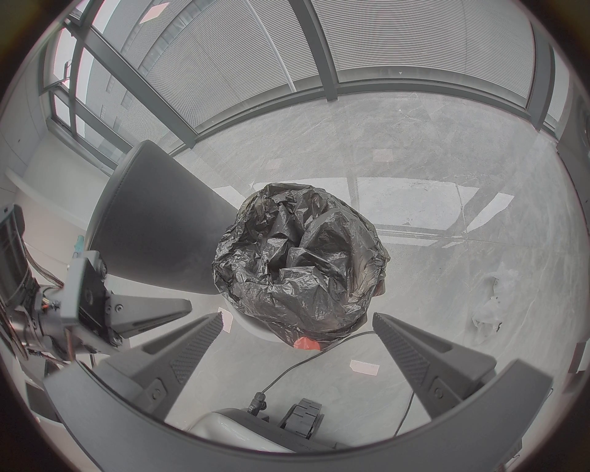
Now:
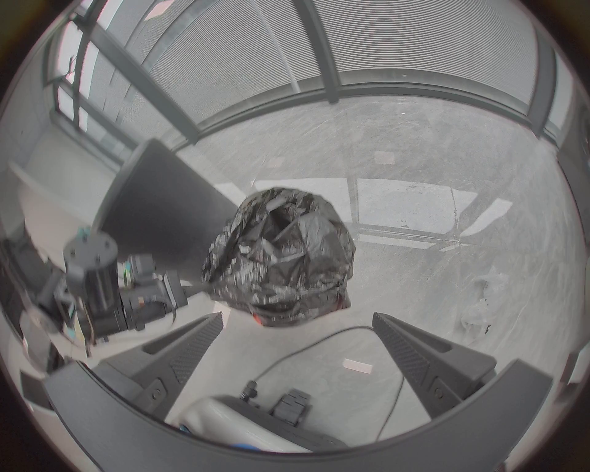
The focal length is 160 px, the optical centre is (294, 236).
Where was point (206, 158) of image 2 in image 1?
[203, 161]
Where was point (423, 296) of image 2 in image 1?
[434, 297]
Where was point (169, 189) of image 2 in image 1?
[164, 194]
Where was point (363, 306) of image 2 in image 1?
[372, 309]
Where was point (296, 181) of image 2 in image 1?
[297, 182]
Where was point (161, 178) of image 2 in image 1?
[155, 184]
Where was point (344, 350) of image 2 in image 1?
[354, 356]
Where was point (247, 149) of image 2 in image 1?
[245, 151]
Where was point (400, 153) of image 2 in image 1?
[402, 150]
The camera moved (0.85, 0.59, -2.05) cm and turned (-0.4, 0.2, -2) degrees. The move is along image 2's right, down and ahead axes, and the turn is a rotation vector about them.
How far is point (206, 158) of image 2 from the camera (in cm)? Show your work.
Same point in image 1: (203, 161)
Lens distortion: too large to triangulate
Depth by eye: about 111.0 cm
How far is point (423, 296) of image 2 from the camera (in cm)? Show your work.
Same point in image 1: (434, 297)
Lens distortion: too large to triangulate
Depth by eye: about 31.7 cm
